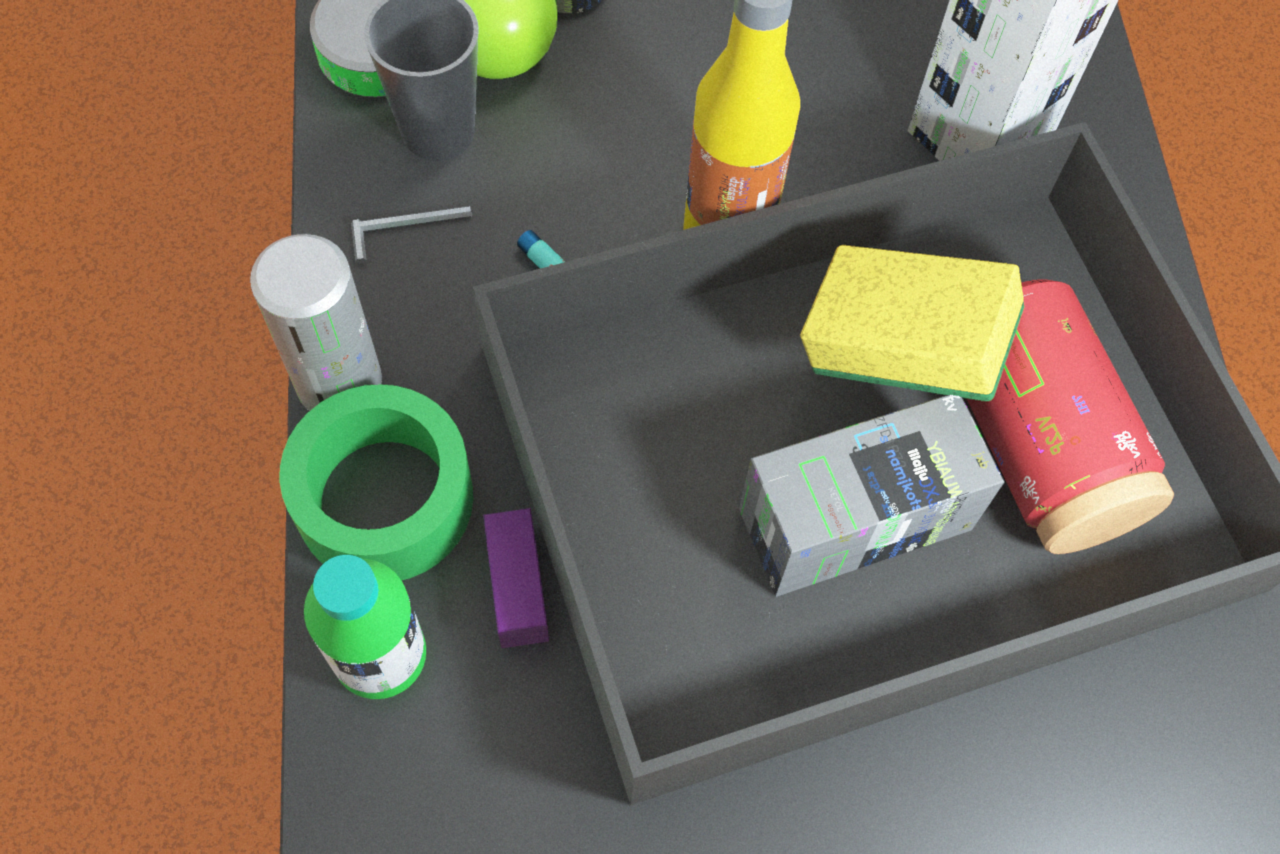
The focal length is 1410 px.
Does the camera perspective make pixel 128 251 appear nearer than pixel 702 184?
No

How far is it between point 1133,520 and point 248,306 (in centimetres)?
137.2

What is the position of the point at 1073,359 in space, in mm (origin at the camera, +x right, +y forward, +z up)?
(247, 801, 38)

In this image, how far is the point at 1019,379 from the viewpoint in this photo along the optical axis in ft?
2.64

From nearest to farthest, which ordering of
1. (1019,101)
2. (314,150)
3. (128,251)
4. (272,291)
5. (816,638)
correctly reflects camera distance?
1. (272,291)
2. (816,638)
3. (1019,101)
4. (314,150)
5. (128,251)

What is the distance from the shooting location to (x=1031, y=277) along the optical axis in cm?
92.2

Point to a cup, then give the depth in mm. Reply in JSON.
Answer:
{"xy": [427, 46], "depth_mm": 924}

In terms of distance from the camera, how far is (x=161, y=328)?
6.160ft

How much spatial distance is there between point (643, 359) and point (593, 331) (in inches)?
1.48

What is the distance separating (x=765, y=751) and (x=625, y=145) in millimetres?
426

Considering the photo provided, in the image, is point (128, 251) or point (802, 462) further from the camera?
point (128, 251)

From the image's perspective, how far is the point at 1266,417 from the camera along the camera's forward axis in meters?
1.86

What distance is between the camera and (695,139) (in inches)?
32.64

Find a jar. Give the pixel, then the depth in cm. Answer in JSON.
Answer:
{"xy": [1070, 429], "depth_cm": 78.5}

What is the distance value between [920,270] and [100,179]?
1.51 m

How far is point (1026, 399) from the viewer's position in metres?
0.80

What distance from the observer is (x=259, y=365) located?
6.095 feet

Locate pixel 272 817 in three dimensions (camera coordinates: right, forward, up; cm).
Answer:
(-42.2, 161.2, -44.8)

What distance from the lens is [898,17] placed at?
101.6cm
